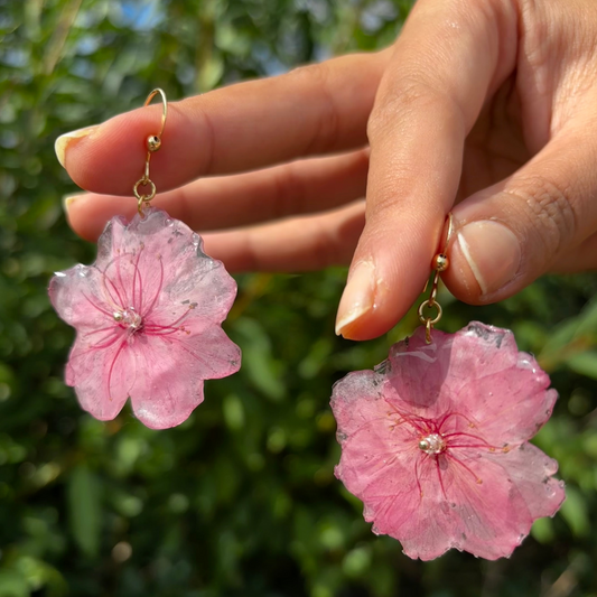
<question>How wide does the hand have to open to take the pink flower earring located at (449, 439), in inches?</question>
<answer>1.3 in</answer>
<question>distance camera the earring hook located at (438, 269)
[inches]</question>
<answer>6.3 in</answer>
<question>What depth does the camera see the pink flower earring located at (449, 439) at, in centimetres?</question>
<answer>15.8 cm</answer>
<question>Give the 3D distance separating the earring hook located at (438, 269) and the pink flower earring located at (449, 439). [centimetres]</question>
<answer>2.8 cm</answer>
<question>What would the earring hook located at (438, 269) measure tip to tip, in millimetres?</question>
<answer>21 mm</answer>
